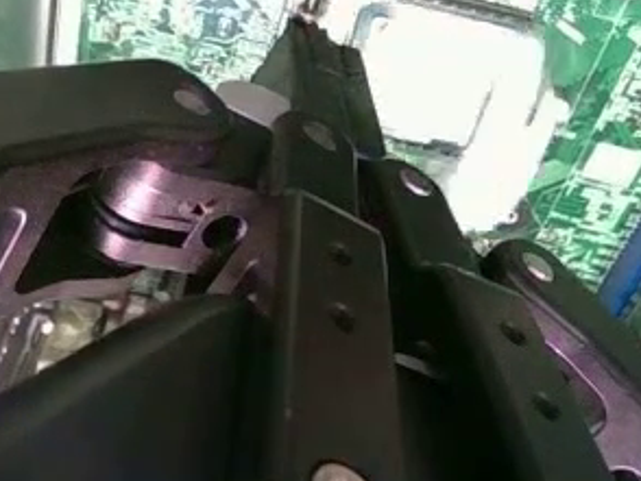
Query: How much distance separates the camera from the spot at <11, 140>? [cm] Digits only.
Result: 8.7
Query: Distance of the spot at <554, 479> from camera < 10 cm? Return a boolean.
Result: true
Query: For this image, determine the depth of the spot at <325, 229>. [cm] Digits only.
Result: 10.0
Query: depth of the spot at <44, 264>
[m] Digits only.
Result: 0.107
